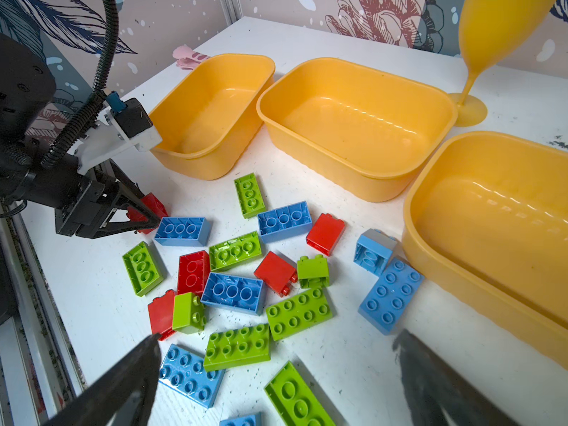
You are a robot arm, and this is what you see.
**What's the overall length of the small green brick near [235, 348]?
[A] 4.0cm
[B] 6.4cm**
[B] 6.4cm

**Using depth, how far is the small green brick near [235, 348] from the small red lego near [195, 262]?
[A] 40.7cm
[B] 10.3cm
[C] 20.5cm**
[B] 10.3cm

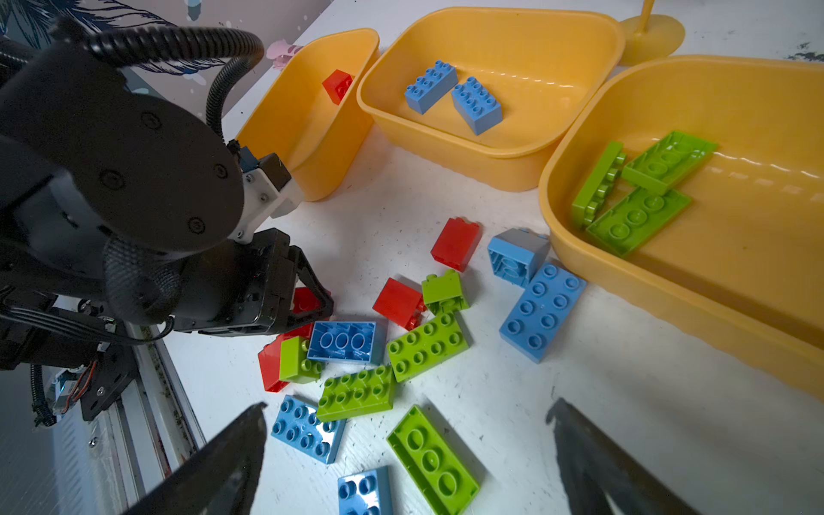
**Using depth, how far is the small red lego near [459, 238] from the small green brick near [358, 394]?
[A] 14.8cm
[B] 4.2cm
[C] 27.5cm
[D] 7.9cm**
[A] 14.8cm

